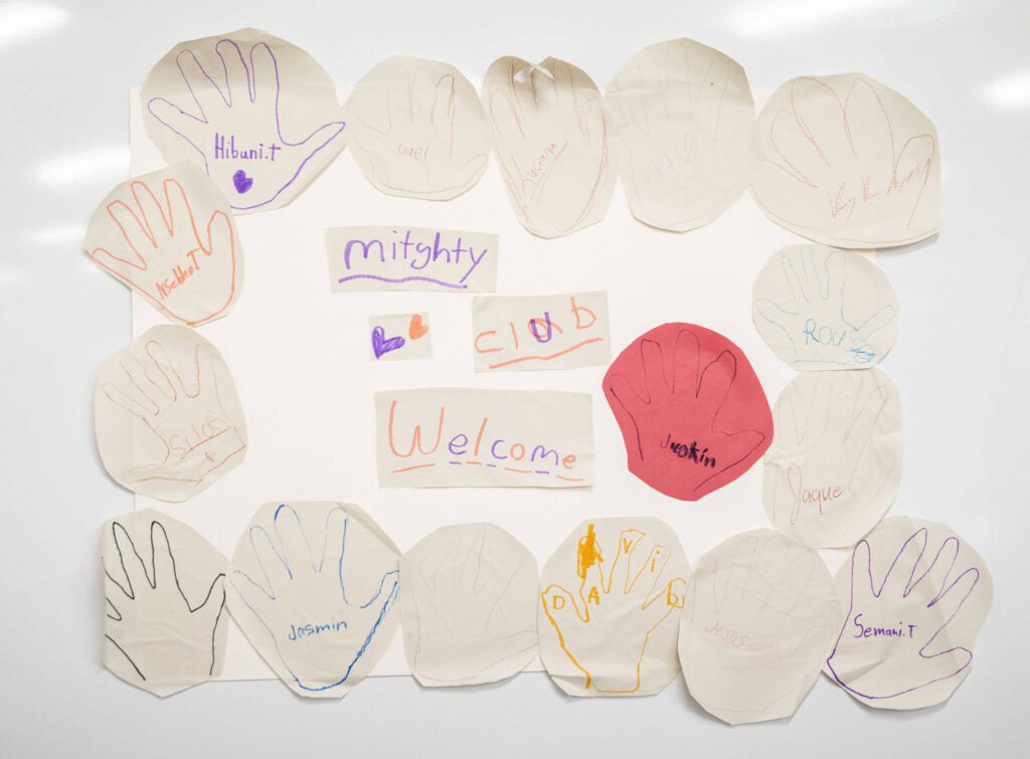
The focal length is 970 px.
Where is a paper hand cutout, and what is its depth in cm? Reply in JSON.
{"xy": [238, 122], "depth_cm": 92.2}
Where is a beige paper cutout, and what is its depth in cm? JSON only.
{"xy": [484, 438], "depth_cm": 93.4}
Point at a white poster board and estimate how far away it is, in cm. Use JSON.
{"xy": [341, 378], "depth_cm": 92.6}
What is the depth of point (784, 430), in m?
0.95
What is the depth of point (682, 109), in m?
0.96
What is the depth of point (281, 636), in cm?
91.9
